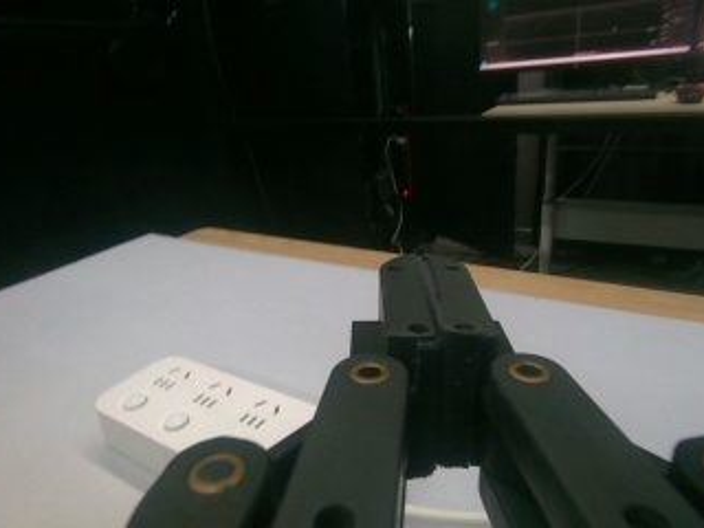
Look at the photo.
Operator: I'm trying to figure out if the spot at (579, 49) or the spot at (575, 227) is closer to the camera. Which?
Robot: spot at (579, 49)
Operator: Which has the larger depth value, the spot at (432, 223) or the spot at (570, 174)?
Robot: spot at (432, 223)
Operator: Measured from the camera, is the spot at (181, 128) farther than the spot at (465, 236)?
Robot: nope
